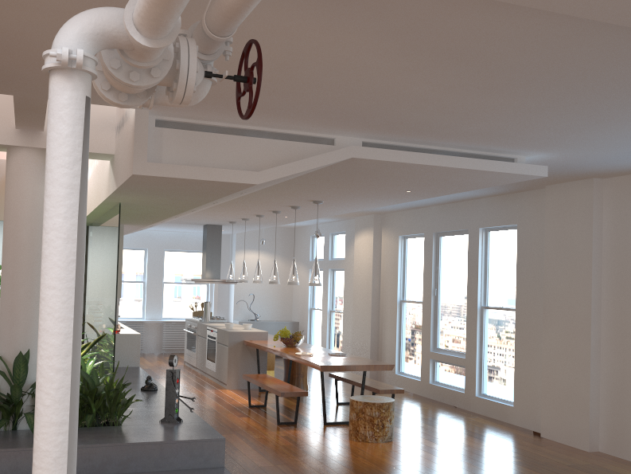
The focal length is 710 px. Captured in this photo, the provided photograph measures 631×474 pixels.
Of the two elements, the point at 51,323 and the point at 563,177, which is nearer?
the point at 51,323

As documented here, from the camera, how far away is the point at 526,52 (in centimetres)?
342

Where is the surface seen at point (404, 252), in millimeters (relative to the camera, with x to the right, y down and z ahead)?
(1376, 236, 10990)

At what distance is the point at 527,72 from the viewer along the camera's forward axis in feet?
12.2

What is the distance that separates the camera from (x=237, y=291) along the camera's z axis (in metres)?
14.6

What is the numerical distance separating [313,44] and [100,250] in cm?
530

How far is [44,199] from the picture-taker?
1776 millimetres

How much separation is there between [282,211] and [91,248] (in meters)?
2.56

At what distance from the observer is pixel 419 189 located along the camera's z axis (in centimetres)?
698

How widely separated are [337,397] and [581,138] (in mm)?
5043

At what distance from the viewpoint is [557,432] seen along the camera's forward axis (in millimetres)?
7410

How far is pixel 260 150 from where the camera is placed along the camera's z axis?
17.0 feet

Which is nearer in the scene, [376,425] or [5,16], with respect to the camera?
[5,16]

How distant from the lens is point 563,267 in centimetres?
747

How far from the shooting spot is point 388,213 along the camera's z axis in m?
11.3

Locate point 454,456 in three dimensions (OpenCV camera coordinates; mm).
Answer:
(1296, 2047, 6580)

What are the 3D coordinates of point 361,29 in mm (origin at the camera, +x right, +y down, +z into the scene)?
(201, -912, 3139)

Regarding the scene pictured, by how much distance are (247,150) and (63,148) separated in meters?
3.39

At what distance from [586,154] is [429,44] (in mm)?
3151

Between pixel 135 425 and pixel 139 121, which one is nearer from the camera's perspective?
pixel 139 121

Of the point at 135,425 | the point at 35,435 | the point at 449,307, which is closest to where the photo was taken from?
the point at 35,435

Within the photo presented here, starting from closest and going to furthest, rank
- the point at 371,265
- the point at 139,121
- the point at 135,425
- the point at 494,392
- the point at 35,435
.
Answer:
1. the point at 35,435
2. the point at 139,121
3. the point at 135,425
4. the point at 494,392
5. the point at 371,265

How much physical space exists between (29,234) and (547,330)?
5.30 meters
